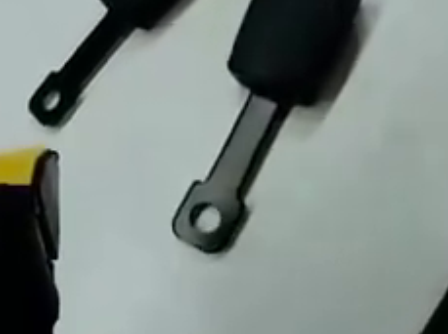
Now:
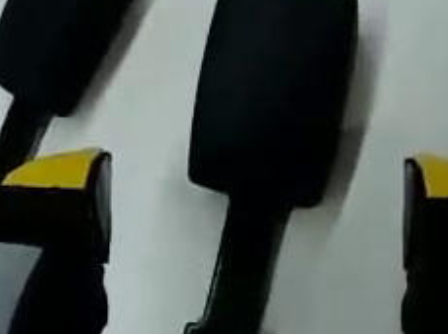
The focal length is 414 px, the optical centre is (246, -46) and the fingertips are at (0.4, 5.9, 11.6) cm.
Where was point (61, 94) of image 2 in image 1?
[147, 13]
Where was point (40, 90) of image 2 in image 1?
[134, 4]
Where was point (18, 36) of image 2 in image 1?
out of view
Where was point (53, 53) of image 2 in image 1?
out of view
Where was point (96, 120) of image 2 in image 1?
[167, 35]
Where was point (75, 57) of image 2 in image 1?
out of view
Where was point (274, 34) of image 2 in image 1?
out of view
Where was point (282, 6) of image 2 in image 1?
out of view
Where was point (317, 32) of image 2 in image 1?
out of view
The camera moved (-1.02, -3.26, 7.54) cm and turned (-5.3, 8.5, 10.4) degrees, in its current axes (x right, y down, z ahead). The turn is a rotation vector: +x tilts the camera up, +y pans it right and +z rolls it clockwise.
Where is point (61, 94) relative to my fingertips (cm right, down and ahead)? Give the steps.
Same point in image 1: (147, 13)
Lens distortion: too large to triangulate
Estimated depth ≈ 14.8 cm
Right of the camera ≈ -7.5 cm
Down from the camera ≈ 5.6 cm
Offset = (right, down, depth) − fingertips = (-7.5, 5.6, 14.8) − (0.4, 5.9, 11.6) = (-7.9, -0.3, 3.2) cm
Would the fingertips close on that exact spot? no
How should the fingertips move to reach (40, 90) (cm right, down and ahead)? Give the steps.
Same point in image 1: (134, 4)
Lens distortion: too large to triangulate
Estimated depth ≈ 14.3 cm
Right of the camera ≈ -8.2 cm
Down from the camera ≈ 5.4 cm
Offset = (right, down, depth) − fingertips = (-8.2, 5.4, 14.3) − (0.4, 5.9, 11.6) = (-8.6, -0.5, 2.7) cm
Would the fingertips close on that exact spot? no
